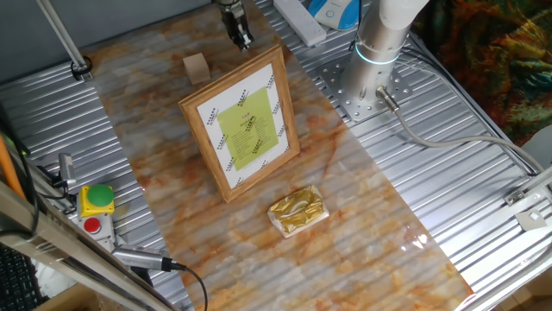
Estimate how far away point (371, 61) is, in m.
1.08
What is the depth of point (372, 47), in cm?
103.6
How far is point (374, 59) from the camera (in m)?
1.07
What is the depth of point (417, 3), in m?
0.90
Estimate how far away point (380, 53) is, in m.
1.04
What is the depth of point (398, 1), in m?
0.89
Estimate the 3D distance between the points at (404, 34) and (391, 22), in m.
0.08
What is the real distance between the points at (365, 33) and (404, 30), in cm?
9.6
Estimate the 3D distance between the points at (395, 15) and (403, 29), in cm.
6.8
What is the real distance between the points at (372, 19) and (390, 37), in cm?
6.5
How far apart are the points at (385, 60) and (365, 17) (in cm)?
13.2
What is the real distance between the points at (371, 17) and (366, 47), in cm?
8.8
